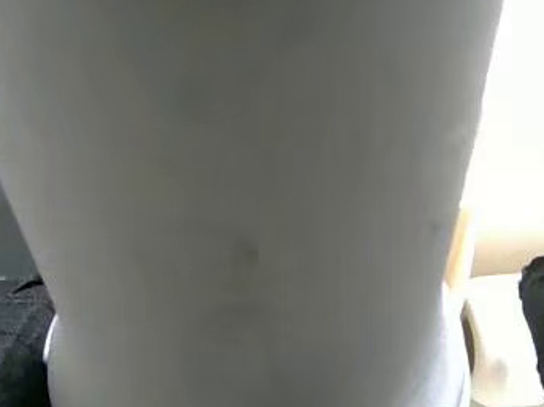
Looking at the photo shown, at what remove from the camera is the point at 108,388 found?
6.1cm

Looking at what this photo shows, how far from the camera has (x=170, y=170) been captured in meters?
0.048

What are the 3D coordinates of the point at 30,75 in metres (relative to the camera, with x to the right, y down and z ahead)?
(-0.018, -0.010, 0.047)

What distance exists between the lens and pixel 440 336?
0.216 feet

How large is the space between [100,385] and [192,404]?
0.035 ft

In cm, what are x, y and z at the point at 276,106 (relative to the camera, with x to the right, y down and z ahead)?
(0.0, -0.7, 4.6)

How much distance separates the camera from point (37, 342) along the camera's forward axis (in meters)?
0.074

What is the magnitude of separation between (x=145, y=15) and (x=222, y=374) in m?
0.030

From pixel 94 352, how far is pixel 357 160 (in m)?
0.031

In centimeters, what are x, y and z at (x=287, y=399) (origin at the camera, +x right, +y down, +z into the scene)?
(0.1, 1.7, 5.6)

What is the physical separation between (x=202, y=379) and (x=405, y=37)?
1.30 inches

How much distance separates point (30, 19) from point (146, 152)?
0.012 meters

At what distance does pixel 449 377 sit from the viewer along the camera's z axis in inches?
2.78

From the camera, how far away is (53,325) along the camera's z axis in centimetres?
7.6

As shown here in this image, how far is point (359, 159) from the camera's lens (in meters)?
0.051

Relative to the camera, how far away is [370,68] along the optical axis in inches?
1.85

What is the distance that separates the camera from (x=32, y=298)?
0.080 m
